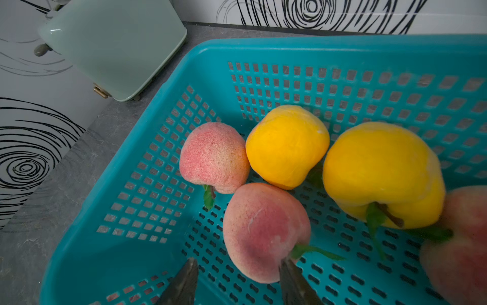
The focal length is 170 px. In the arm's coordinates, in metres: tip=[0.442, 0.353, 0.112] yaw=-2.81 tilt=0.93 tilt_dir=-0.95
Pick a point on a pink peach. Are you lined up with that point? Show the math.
Pink peach: pixel (263, 229)
Going straight down, the gripper lands at: (255, 245)
Offset right in the picture ≈ 0.007 m
Offset up in the picture ≈ 0.010 m
Picture right, in the arm's axes = (cos(yaw), sin(yaw)) = (cos(-2.81), sin(-2.81)) = (-0.946, -0.326)
Picture up, in the arm's axes = (-sin(yaw), cos(yaw)) = (0.326, -0.946)
Move = offset right × picture right + offset up × picture up = 0.007 × (-0.946, -0.326) + 0.010 × (0.326, -0.946) = (-0.003, -0.012) m
Goal = tip + move = (0.442, 0.353) + (-0.003, -0.012) = (0.439, 0.341) m
Length of the move = √((-0.003)² + (-0.012)²) = 0.012 m
Lined up (within 0.02 m)? 0.012 < 0.02, so yes
